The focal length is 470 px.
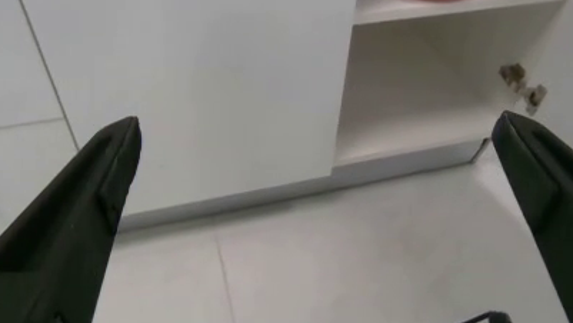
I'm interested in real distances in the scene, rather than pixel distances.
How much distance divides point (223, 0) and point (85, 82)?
0.646ft

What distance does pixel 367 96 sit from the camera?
955mm

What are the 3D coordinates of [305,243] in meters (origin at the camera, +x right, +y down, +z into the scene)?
(0.034, 0.148, 0.850)

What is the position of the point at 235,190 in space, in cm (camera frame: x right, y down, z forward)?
(-8.5, 4.9, 78.4)

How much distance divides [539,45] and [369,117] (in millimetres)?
316

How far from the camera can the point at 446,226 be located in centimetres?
89.0

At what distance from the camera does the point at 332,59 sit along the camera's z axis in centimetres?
66.5

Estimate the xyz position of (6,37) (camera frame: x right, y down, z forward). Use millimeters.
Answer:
(-309, -136, 517)

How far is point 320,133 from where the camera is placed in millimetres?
757

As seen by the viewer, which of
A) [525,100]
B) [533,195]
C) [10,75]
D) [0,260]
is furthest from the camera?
[525,100]

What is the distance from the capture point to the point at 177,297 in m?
0.77

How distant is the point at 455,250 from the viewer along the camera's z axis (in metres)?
0.86

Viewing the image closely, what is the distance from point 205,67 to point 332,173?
1.244 ft

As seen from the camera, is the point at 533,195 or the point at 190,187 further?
the point at 190,187

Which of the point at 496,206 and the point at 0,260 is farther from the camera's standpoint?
the point at 496,206

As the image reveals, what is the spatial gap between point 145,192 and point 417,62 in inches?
25.74

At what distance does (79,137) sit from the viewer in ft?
2.04

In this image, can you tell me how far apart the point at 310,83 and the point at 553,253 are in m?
0.60

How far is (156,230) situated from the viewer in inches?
33.59

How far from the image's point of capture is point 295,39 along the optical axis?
62.4cm

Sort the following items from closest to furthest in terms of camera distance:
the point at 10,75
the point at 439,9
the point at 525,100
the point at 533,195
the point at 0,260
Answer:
the point at 0,260, the point at 533,195, the point at 10,75, the point at 439,9, the point at 525,100

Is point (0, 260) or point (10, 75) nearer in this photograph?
point (0, 260)

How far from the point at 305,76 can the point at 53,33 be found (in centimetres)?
32.3
